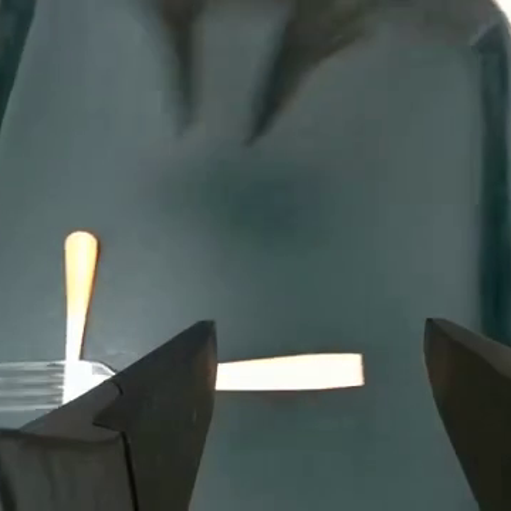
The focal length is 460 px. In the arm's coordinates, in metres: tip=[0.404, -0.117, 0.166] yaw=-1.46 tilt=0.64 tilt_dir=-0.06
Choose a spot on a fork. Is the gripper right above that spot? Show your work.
Fork: pixel (288, 372)
Where the gripper would land: (261, 370)
Gap right in the picture ≈ 0.016 m
Gap up in the picture ≈ -0.002 m
Picture right, in the arm's axes = (cos(yaw), sin(yaw)) = (cos(-1.46), sin(-1.46)) = (0.111, -0.994)
Picture up, in the arm's axes = (-sin(yaw), cos(yaw)) = (0.994, 0.111)
Move = gap right × picture right + gap up × picture up = 0.016 × (0.111, -0.994) + (-0.002) × (0.994, 0.111) = (0.000, -0.016) m
New position = tip + move = (0.404, -0.117) + (0.000, -0.016) = (0.404, -0.133) m
Length of the move = √(0.000² + (-0.016)²) = 0.016 m
Lined up (within 0.02 m)? 0.016 < 0.02, so yes
